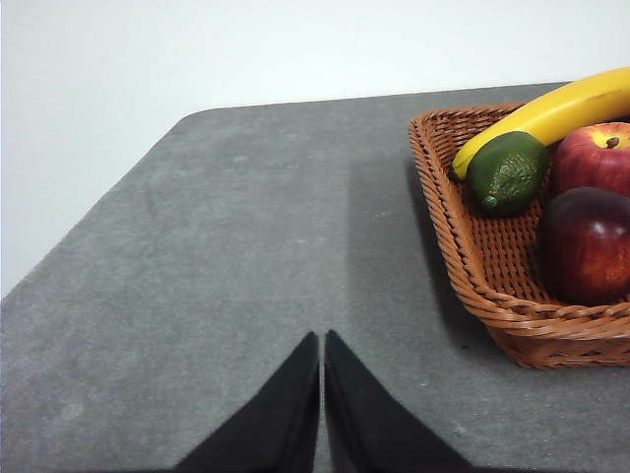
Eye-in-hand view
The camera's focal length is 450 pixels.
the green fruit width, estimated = 53 mm
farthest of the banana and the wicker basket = the banana
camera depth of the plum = 246 mm
